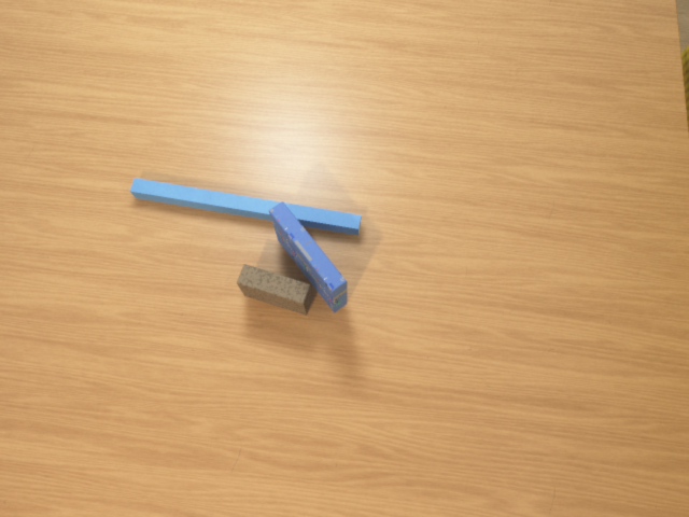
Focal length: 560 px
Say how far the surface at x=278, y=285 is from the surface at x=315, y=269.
5cm

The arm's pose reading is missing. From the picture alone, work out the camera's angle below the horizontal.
70 degrees

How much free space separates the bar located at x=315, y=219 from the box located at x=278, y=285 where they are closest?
7cm

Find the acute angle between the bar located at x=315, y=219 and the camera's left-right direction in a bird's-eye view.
10 degrees

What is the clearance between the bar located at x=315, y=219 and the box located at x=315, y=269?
1cm

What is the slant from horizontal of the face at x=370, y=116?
0 degrees

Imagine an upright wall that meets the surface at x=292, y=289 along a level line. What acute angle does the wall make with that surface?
90 degrees

